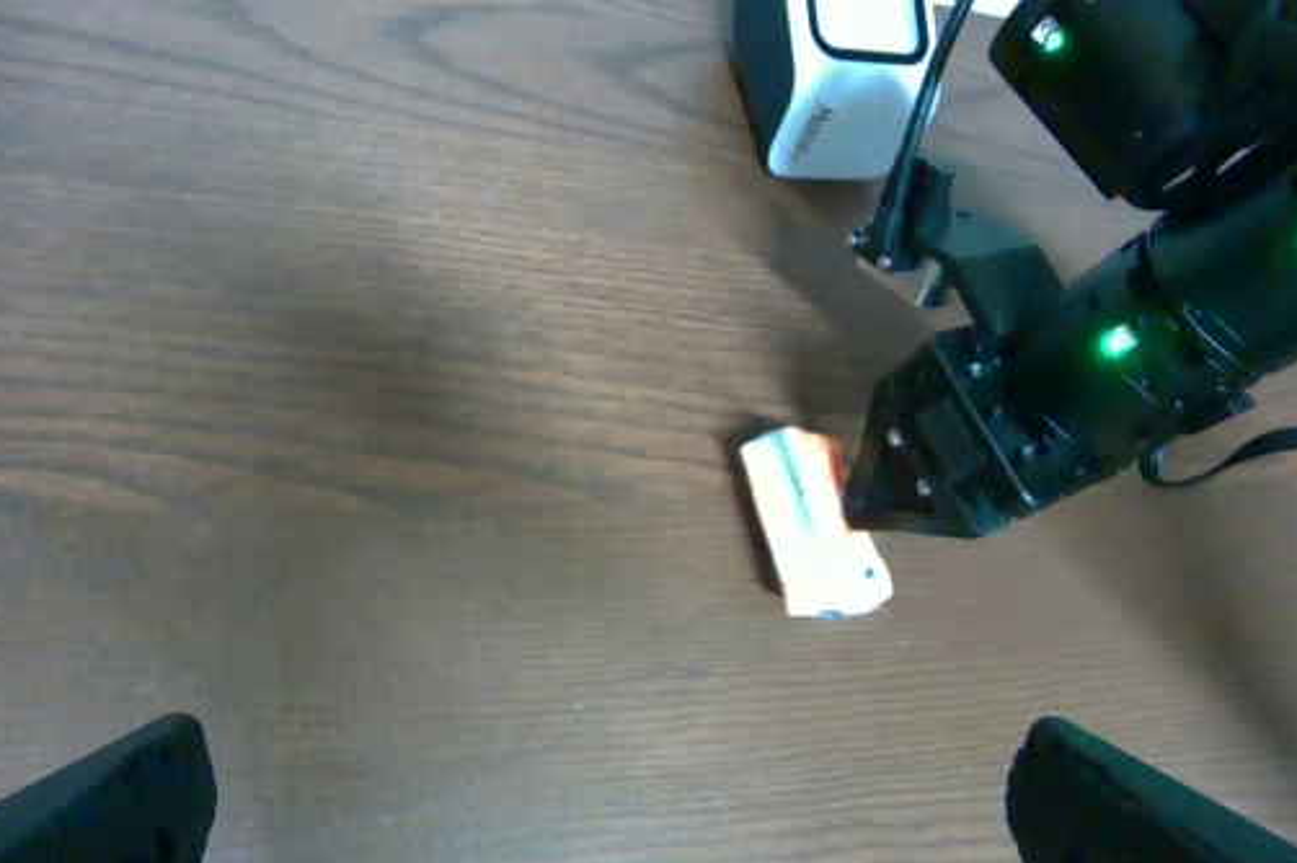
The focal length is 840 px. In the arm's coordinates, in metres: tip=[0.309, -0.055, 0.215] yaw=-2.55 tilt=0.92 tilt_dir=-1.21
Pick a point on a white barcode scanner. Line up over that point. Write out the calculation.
White barcode scanner: pixel (825, 52)
Going straight down, the gripper lands at: (416, 819)
Offset right in the picture ≈ 0.149 m
Offset up in the picture ≈ 0.338 m
Picture right, in the arm's axes = (cos(yaw), sin(yaw)) = (cos(-2.55), sin(-2.55)) = (-0.830, -0.558)
Picture up, in the arm's axes = (-sin(yaw), cos(yaw)) = (0.558, -0.830)
Move = offset right × picture right + offset up × picture up = 0.149 × (-0.830, -0.558) + 0.338 × (0.558, -0.830) = (0.065, -0.364) m
Goal = tip + move = (0.309, -0.055) + (0.065, -0.364) = (0.374, -0.419) m
Distance to move = √(0.065² + (-0.364)²) = 0.370 m
Already lined up (within 0.02 m)? 0.370 ≥ 0.02, so no
